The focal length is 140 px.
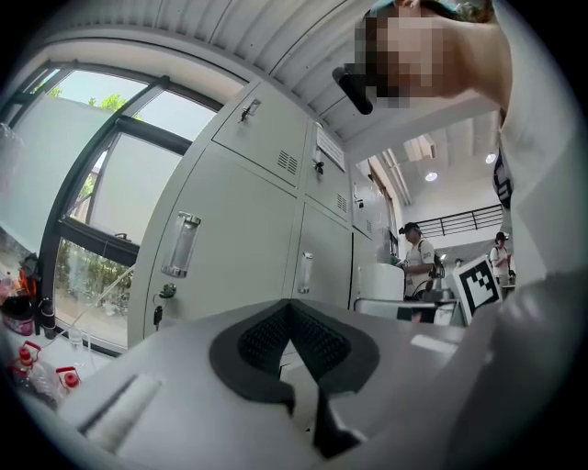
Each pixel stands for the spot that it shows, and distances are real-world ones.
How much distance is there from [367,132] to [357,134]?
0.451 ft

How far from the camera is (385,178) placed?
4769mm

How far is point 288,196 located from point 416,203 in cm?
777.8

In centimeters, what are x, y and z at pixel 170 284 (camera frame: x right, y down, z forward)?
(-19.7, 8.2, 17.3)

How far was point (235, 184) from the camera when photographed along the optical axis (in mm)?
276

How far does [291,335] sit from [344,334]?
0.055 metres

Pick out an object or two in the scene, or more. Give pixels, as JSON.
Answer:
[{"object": "clear handle", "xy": [181, 244]}]

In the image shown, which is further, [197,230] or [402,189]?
[402,189]

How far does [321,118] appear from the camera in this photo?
4.617 ft

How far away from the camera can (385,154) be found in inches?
153.73

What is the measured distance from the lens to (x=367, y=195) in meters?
0.809

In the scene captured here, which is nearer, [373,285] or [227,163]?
[227,163]

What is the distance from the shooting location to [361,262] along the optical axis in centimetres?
58.9

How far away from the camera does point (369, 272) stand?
0.640m

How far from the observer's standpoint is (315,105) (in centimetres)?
125.6

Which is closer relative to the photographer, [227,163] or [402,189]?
[227,163]

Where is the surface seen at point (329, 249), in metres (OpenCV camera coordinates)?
(0.120, 0.053, 0.446)
